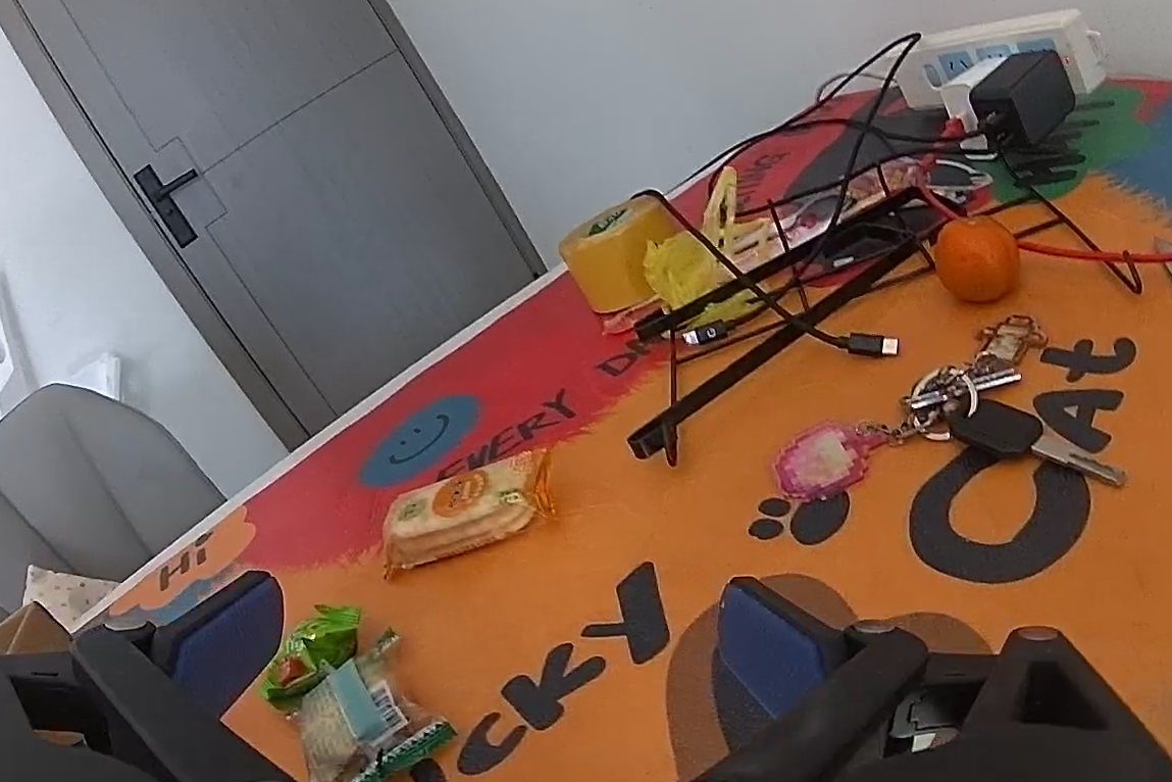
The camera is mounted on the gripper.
(1) Edge to edge, how wide is the cracker pack at (464, 512)? A rough figure will do. Answer in a sentence.
Solution: The cracker pack at (464, 512) is roughly 0.04 m across.
(2) Find the depth of the teal-label pack at (357, 712). A rough figure will do. Answer in a sentence.
Solution: Measured from the camera, the teal-label pack at (357, 712) is 0.27 m away.
(3) What's the as-the-crow-flies distance from the tangerine at (976, 259) to the teal-label pack at (357, 712)? A rough figure will do. Answer in a sentence.
Solution: The actual distance between the tangerine at (976, 259) and the teal-label pack at (357, 712) is close to 0.32 m.
(4) Could you tell me how far apart the cracker pack at (464, 512) and the green packet at (316, 650) really are? A rough figure will do. Answer in a sentence.
Solution: A straight line from the cracker pack at (464, 512) to the green packet at (316, 650) would be 0.09 m long.
